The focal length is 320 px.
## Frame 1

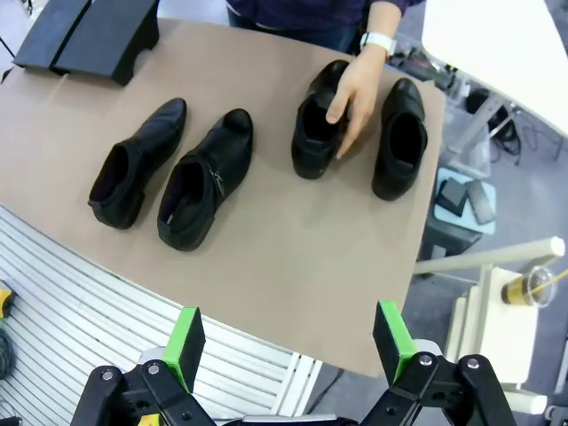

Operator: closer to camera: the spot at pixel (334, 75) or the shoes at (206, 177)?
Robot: the shoes at (206, 177)
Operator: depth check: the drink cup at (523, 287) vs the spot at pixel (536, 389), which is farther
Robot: the spot at pixel (536, 389)
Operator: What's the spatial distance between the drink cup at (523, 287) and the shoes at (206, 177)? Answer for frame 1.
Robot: 71.6 centimeters
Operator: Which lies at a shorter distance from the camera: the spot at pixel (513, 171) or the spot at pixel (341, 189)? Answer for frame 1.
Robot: the spot at pixel (341, 189)
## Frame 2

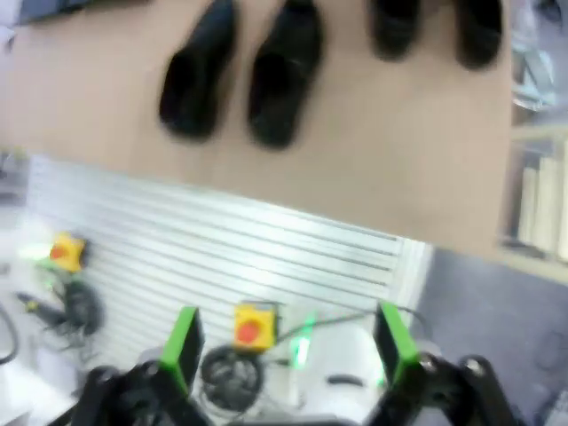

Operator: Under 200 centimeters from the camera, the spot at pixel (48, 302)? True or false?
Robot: true
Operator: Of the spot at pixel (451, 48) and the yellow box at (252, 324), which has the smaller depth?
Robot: the spot at pixel (451, 48)
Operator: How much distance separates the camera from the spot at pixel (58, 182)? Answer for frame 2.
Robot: 71.0 centimeters
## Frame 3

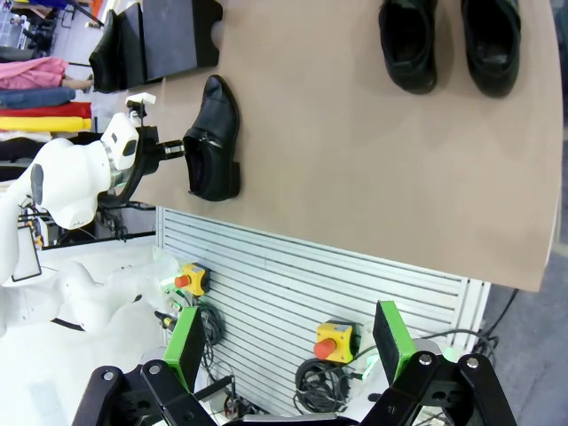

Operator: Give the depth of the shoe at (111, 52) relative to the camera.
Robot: 74.1 centimeters
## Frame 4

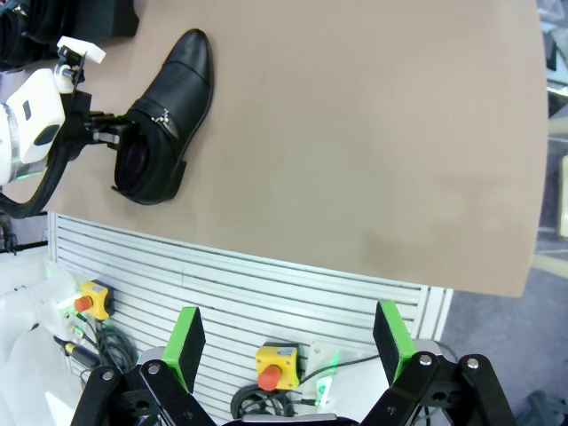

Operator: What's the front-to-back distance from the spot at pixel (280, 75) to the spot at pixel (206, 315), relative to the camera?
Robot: 23.9 centimeters
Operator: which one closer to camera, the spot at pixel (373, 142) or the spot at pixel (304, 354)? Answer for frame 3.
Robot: the spot at pixel (373, 142)
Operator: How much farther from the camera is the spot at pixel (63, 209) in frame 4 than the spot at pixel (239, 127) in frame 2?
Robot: 9.0 centimeters
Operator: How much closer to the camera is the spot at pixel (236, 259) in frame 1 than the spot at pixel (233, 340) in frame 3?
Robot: 43.5 centimeters
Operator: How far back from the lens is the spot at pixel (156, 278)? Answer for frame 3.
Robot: 96.2 centimeters
